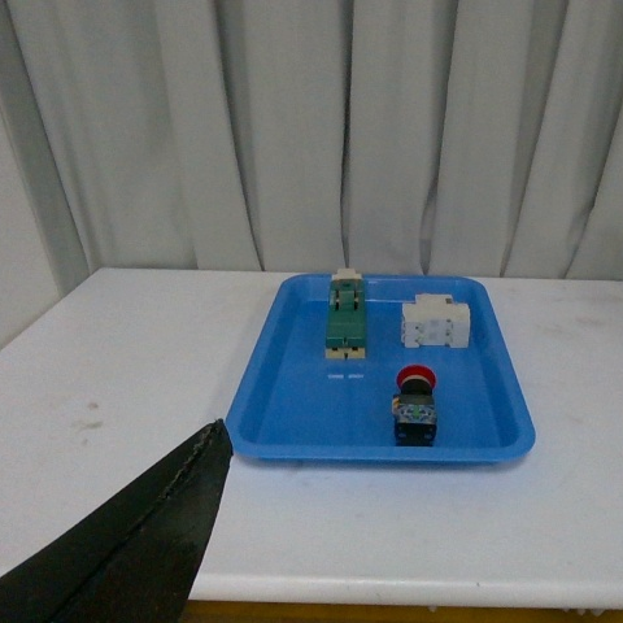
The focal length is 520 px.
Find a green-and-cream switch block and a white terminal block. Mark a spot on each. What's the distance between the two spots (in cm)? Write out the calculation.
Green-and-cream switch block: at (348, 316), depth ≈ 58.3 cm
White terminal block: at (436, 323), depth ≈ 57.0 cm
Gap across the image ≈ 9.8 cm
Depth gap = 58.3 - 57.0 = 1.3 cm
Distance = √(gap across the image² + depth gap²) = √(9.8² + 1.3²) = 9.9 cm
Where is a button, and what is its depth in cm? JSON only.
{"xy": [414, 406], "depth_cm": 44.8}
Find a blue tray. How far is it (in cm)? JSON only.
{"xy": [283, 415], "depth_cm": 48.4}
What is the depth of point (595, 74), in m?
0.587
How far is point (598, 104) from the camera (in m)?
0.609
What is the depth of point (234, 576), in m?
0.345
